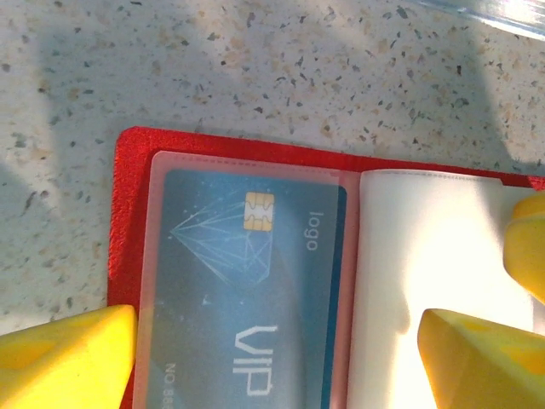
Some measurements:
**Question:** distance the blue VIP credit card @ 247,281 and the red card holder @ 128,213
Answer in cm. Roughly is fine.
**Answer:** 4 cm.

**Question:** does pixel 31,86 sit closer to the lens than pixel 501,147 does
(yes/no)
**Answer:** Yes.

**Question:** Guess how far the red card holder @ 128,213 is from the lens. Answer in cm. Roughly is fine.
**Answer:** 10 cm.

